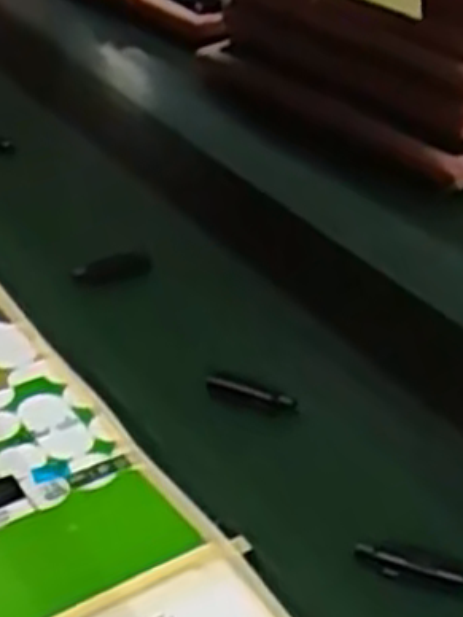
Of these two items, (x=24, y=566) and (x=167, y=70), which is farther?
(x=167, y=70)

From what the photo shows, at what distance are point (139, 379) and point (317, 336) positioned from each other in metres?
0.122

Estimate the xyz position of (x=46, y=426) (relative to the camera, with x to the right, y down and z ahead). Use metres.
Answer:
(-0.103, 0.065, 0.635)

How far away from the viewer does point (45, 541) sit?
0.560 metres

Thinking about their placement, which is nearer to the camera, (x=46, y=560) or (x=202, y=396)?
(x=46, y=560)

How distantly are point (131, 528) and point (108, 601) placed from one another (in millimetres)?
47

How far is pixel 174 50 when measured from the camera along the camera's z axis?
1.294 metres

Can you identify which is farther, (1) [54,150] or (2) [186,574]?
(1) [54,150]

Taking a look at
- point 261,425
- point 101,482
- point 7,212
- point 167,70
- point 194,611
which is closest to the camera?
point 194,611

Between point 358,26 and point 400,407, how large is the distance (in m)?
0.377

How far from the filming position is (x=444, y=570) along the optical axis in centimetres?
53.7

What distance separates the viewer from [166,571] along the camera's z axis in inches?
21.36

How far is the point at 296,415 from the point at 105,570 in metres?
0.163

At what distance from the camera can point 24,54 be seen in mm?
1371

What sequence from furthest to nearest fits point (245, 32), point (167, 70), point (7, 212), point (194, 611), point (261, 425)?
point (167, 70), point (245, 32), point (7, 212), point (261, 425), point (194, 611)

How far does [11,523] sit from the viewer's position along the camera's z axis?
577mm

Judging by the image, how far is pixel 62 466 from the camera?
608 mm

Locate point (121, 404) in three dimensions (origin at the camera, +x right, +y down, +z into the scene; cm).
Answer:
(-6.5, 5.7, 67.5)

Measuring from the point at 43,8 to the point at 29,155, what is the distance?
0.376m

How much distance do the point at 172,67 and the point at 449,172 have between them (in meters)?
0.523

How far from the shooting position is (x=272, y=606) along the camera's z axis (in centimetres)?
52.8

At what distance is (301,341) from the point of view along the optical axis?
2.306 ft

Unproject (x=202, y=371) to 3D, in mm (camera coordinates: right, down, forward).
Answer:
(-17, 37, 671)
